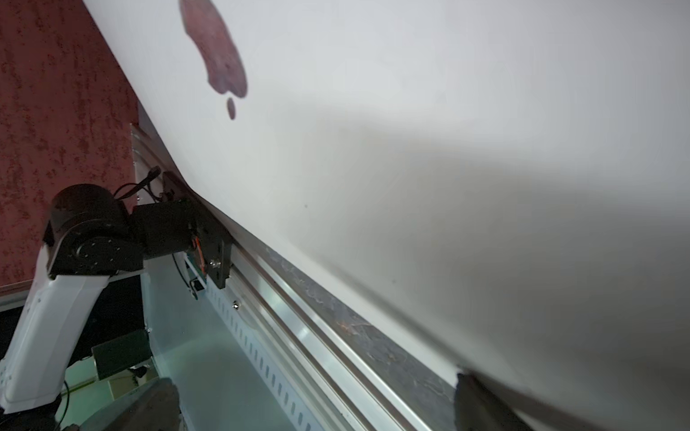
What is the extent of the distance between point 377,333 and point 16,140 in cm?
63.4

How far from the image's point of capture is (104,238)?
267 millimetres

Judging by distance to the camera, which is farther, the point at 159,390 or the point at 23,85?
the point at 23,85

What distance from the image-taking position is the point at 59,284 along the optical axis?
26.1cm

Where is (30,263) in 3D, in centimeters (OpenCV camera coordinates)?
(-60.3, 8.6, 50.8)

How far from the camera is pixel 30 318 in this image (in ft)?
0.881

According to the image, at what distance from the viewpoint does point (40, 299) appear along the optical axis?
0.264 meters

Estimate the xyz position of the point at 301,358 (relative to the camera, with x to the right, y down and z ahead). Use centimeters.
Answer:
(-3.9, 11.6, 25.8)

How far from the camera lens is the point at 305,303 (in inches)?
9.56

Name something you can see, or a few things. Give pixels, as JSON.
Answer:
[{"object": "laptop lid", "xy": [468, 123]}]

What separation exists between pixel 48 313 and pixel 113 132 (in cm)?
38.4

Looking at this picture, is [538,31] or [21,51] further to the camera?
[21,51]

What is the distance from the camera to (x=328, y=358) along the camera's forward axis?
0.761 feet

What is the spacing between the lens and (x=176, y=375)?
603 millimetres

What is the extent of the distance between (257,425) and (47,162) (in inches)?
21.37

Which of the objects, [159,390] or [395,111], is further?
[159,390]

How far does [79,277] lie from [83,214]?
0.059m

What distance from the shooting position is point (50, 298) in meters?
0.262
